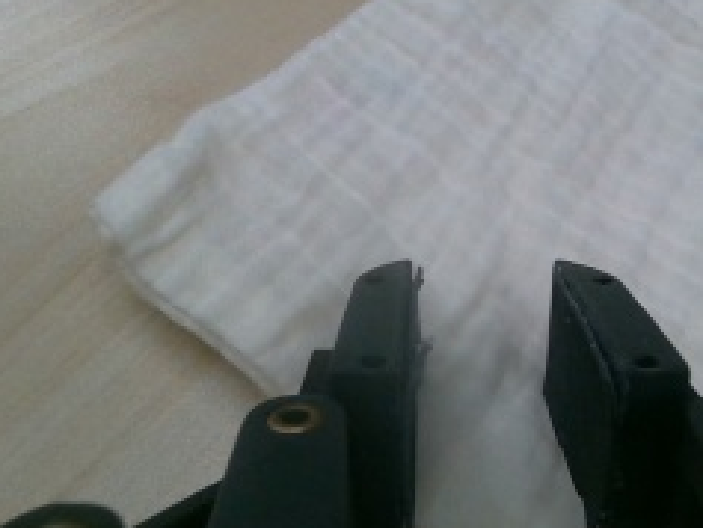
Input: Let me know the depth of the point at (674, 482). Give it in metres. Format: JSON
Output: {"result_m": 0.069}
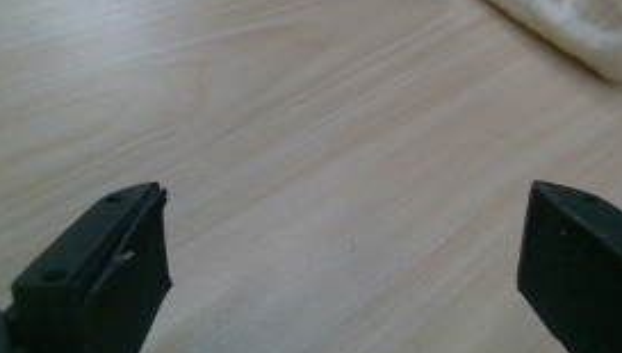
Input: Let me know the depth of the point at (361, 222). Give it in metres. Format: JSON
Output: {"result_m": 0.163}
